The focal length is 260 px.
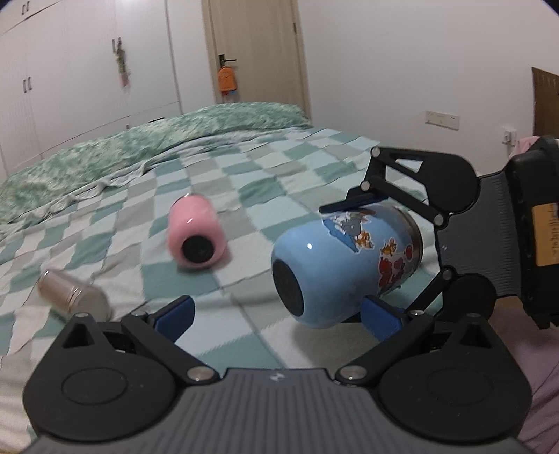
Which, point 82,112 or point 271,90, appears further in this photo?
point 271,90

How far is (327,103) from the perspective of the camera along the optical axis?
2.151 metres

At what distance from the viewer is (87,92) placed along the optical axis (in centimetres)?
138.8

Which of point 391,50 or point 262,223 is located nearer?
point 262,223

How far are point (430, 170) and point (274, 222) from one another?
0.301 m

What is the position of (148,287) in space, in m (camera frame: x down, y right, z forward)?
(0.072, -0.177, 0.315)

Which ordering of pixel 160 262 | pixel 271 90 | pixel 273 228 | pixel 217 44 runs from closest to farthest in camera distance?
pixel 160 262 < pixel 273 228 < pixel 217 44 < pixel 271 90

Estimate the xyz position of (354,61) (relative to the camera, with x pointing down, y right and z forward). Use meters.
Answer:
(-1.339, 0.569, 1.661)

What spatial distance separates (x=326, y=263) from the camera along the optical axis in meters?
0.156

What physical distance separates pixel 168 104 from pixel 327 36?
1449 mm

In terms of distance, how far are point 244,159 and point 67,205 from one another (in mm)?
642

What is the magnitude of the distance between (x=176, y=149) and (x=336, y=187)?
64.8 centimetres

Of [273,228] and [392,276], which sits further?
[273,228]

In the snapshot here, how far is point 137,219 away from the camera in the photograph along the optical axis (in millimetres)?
512

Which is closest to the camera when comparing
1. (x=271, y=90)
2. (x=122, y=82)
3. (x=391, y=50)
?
(x=391, y=50)

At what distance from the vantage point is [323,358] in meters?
0.212

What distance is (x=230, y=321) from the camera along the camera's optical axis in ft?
0.854

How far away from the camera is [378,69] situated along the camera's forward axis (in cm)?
150.6

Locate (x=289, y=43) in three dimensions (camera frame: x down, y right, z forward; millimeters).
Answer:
(-1769, 81, 1973)

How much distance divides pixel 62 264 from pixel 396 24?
79.49 inches

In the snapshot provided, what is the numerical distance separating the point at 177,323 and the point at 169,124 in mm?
1028

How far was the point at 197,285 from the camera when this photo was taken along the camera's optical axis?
31.8cm

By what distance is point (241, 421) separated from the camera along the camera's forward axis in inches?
1.65
